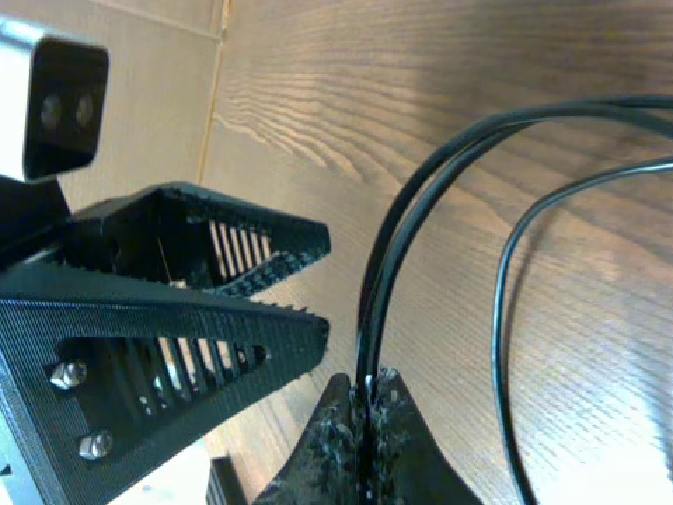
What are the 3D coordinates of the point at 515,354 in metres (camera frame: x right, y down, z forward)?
(0.087, 0.049, 0.217)

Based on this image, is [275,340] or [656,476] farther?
[656,476]

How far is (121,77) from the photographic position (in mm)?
712

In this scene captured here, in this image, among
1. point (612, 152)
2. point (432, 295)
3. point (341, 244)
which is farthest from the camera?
point (341, 244)

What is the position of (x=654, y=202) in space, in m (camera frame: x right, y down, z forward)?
(0.121, -0.019, 0.167)

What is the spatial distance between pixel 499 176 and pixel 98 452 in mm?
206

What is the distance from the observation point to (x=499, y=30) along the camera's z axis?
0.784 feet

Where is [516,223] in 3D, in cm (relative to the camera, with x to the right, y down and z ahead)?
(8.9, -1.4, 22.0)

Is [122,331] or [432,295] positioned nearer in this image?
[122,331]

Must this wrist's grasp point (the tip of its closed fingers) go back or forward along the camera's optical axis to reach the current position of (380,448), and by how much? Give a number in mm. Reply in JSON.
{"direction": "back", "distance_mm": 29}

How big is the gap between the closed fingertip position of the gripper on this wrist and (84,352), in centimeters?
7.0

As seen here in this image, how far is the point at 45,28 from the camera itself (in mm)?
134

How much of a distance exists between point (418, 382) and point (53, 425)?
20.6cm

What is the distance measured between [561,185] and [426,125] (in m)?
0.108

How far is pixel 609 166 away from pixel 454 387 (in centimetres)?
13.8

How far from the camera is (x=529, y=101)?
0.219 metres

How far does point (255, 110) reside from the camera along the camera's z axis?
580 mm

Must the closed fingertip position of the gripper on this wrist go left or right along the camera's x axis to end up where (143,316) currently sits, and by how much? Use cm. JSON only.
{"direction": "left", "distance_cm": 5.1}

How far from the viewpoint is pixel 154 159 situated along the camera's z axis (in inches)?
30.41

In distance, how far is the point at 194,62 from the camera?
2.447 ft

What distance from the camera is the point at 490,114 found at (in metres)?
0.240

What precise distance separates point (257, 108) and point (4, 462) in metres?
0.516

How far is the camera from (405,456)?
0.063 m

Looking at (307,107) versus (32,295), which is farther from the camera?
(307,107)

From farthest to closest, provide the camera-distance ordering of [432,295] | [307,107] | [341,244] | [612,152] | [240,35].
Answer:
[240,35] → [307,107] → [341,244] → [432,295] → [612,152]

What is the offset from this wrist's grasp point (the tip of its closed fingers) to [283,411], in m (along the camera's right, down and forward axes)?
(-0.054, 0.120, 0.350)

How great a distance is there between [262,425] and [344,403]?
0.445 meters
